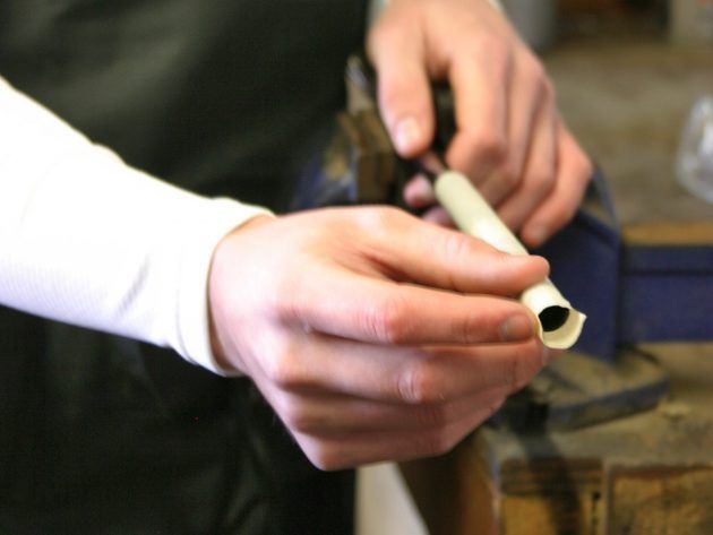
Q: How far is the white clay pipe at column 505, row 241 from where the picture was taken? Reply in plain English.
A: In this image, the depth of the white clay pipe at column 505, row 241 is roughly 0.529 m.
